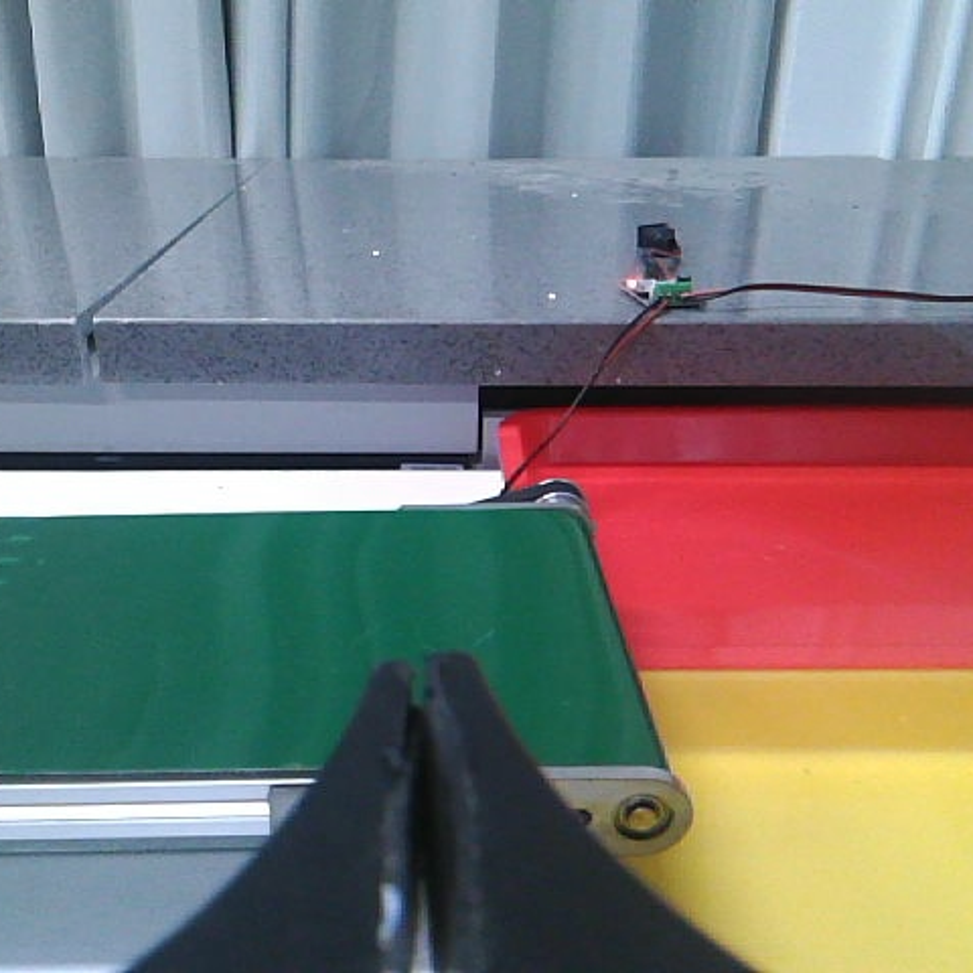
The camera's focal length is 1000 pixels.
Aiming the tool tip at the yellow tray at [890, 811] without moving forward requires 16 cm to the right and 16 cm down.
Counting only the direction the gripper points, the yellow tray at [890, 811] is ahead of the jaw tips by 18 cm.
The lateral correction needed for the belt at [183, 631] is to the left.
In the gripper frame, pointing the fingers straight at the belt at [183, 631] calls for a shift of 8 cm to the left and 10 cm down.
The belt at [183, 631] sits 33 cm from the camera.
